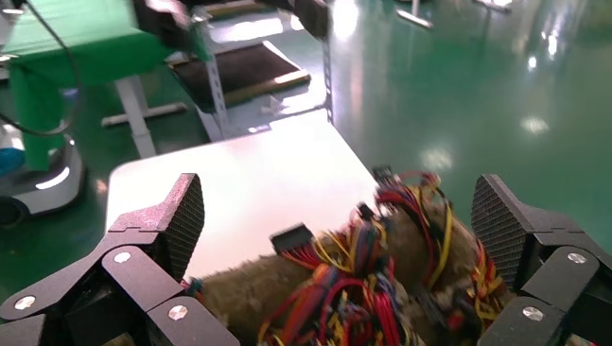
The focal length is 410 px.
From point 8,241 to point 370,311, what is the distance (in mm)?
2018

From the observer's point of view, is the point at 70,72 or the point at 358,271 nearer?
the point at 358,271

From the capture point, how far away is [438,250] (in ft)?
1.438

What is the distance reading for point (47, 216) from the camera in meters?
1.943

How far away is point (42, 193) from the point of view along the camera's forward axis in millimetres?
1892

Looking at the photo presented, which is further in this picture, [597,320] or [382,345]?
[382,345]

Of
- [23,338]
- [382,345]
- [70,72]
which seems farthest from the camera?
[70,72]

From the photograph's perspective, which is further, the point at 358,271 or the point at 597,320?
the point at 358,271

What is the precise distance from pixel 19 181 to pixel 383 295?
2.095 meters

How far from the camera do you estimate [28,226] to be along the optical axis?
1895mm

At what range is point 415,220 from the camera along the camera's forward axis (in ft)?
1.467

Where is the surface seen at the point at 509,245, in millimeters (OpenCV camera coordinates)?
(59, 21, 120)

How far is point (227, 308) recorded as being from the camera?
15.75 inches

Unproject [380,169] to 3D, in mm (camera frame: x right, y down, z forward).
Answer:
(89, -4, 492)

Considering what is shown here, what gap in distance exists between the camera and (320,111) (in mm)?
1818

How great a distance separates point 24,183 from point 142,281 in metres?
2.203

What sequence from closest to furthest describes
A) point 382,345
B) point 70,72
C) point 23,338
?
point 23,338
point 382,345
point 70,72

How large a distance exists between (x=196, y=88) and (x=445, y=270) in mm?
1547

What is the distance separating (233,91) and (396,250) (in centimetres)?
137.0

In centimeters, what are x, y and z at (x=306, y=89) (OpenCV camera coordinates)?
(0.5, -38.0, 186.1)

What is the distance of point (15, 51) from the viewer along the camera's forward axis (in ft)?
4.397

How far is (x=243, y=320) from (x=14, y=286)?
5.432 feet

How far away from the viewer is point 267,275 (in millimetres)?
411
